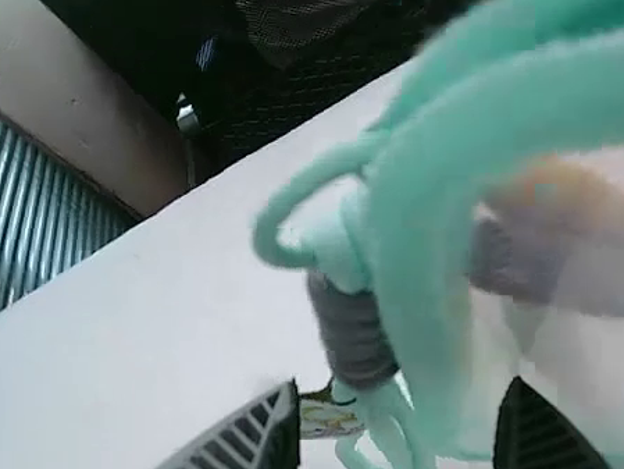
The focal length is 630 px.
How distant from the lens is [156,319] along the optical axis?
0.442 meters

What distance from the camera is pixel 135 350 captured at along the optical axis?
0.437 meters

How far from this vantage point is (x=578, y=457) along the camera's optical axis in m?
0.106

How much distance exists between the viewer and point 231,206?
464mm

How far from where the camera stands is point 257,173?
0.469m

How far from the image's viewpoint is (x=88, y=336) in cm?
48.1

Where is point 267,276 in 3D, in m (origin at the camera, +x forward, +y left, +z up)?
(0.400, 0.028, -0.027)

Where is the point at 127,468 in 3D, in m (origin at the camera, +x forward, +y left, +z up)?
(0.378, 0.112, -0.142)

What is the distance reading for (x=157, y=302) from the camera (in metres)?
0.452

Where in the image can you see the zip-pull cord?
[380,429]

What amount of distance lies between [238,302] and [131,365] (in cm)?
9.4

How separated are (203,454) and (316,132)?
36.8 centimetres

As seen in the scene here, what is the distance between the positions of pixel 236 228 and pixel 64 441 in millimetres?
186

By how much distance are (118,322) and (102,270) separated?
0.226 ft

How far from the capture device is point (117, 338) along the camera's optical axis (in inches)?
17.96
